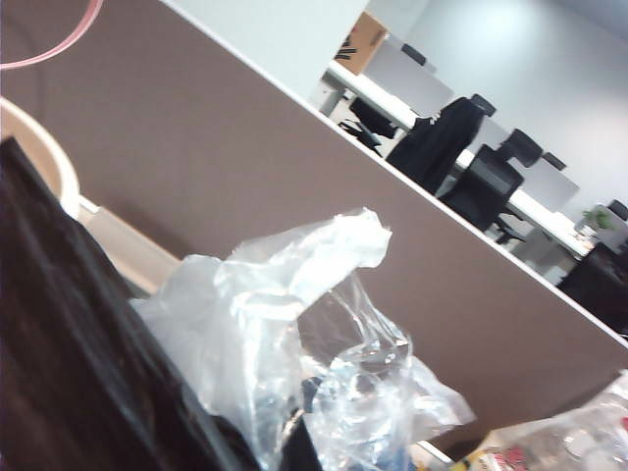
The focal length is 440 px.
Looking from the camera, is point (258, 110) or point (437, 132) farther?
point (437, 132)

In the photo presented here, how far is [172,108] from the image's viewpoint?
59.6cm

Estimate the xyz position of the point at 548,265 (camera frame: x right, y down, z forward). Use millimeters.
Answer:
(1930, 266, 3791)

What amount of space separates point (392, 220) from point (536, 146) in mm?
2642

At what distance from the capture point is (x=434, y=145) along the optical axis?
2.641m

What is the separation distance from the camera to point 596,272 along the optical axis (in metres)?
2.652

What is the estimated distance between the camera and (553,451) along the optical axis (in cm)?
58.4

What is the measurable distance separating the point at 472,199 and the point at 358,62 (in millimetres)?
1400

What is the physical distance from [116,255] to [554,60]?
17.717 feet

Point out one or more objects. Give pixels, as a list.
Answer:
- bag [69,343]

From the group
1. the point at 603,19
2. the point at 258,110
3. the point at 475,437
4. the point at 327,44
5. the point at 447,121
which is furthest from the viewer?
the point at 603,19

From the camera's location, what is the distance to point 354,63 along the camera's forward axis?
11.577ft

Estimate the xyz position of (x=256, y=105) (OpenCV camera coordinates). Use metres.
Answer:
(-0.080, -0.164, 0.570)

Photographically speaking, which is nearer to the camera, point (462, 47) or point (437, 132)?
point (437, 132)

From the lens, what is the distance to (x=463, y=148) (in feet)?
9.059

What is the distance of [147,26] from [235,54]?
11.8 centimetres

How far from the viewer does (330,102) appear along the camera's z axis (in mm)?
3564

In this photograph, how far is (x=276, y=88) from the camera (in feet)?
1.825
